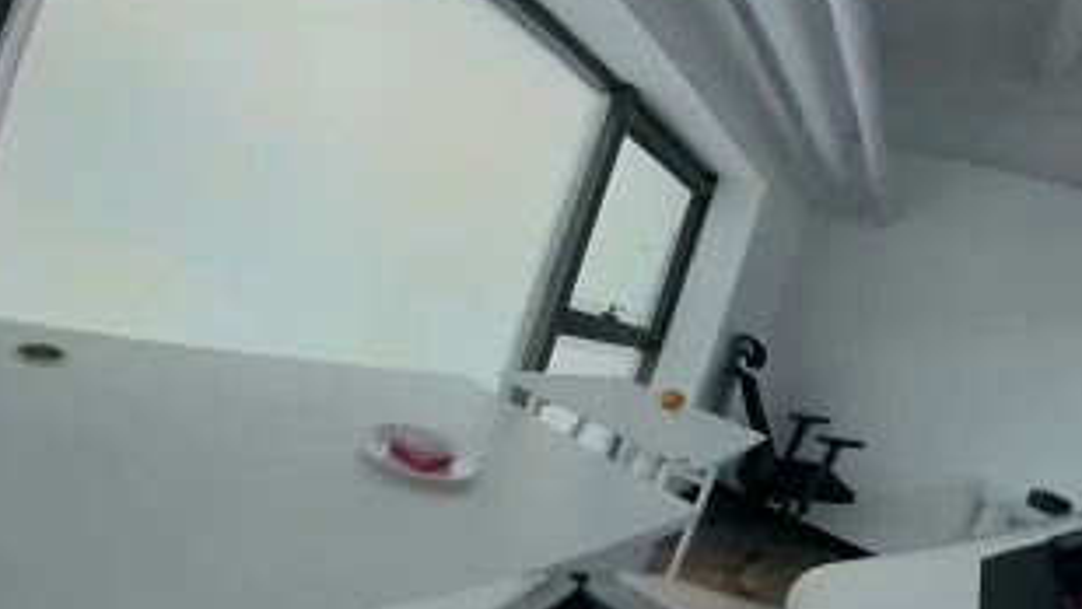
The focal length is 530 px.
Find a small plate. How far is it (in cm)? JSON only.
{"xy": [379, 439], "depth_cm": 61.0}
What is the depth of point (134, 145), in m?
0.769
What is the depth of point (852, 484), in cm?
268.4
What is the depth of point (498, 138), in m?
1.452
